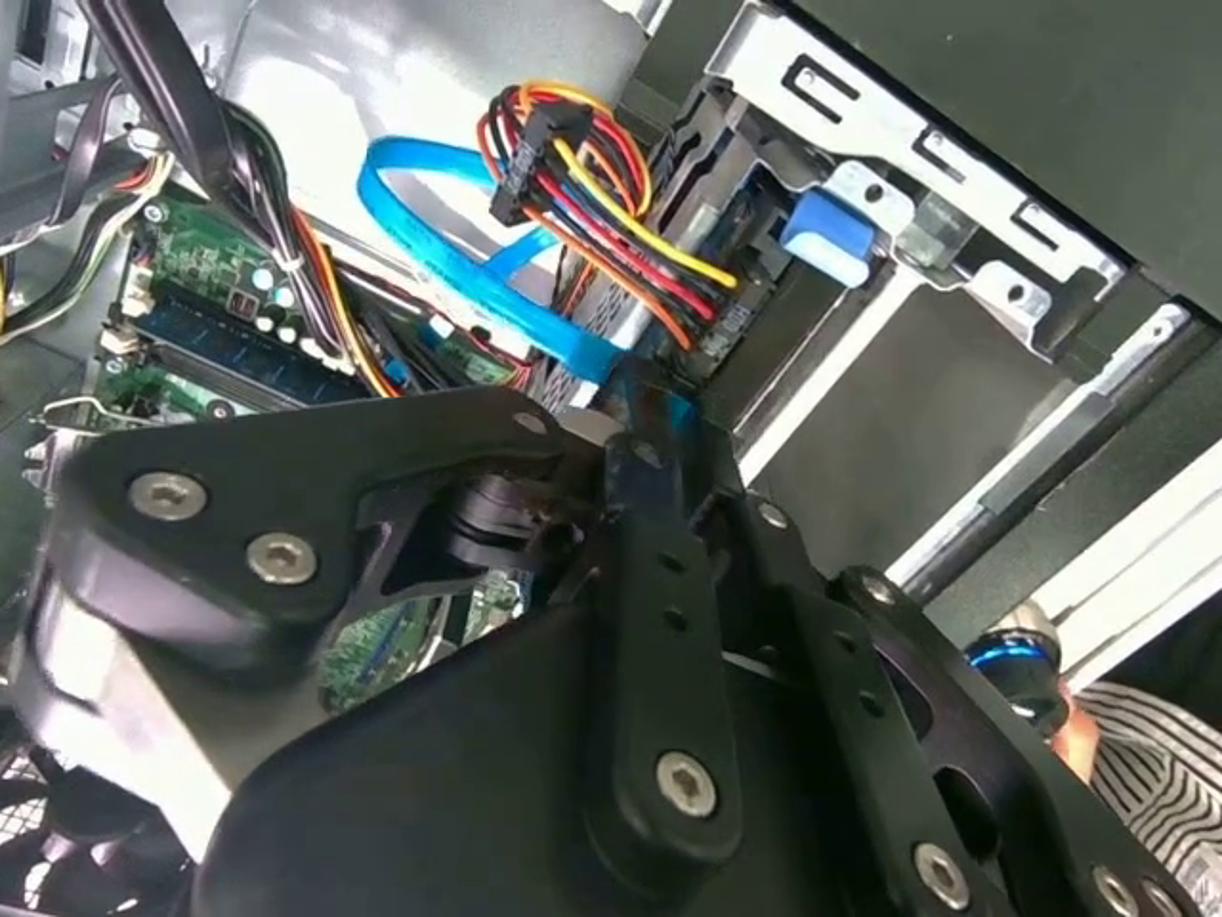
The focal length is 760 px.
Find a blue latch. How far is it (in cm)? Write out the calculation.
Location: (829, 232)
Edge pixels: (793, 214), (869, 259)
Apparent span = sqrt((869 - 793)**2 + (259 - 214)**2) = 88 px
Real span ~ 1.7 cm
Depth = focal length * real span / apparent span = 760 * 1.7 / 88 = 14.7 cm
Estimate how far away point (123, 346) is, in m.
0.28
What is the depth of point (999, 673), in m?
0.39
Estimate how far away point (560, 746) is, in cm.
6.9
